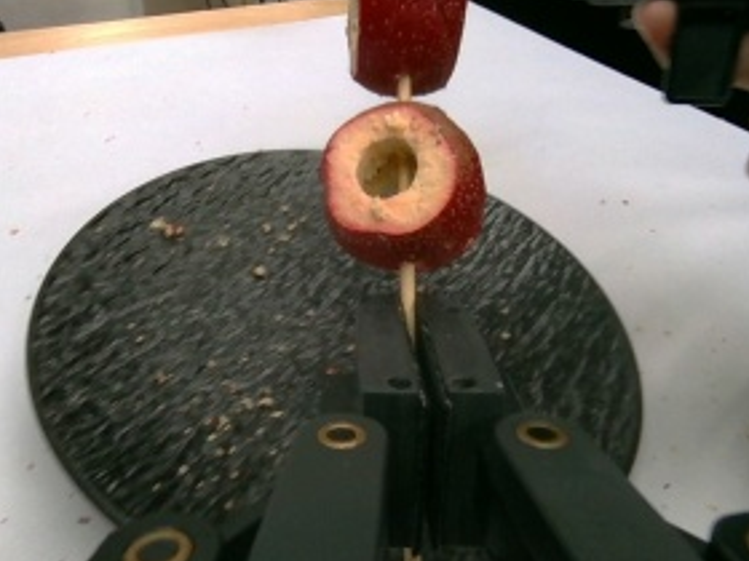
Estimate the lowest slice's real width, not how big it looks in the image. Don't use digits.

Three centimetres

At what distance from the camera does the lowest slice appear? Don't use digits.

Ten centimetres

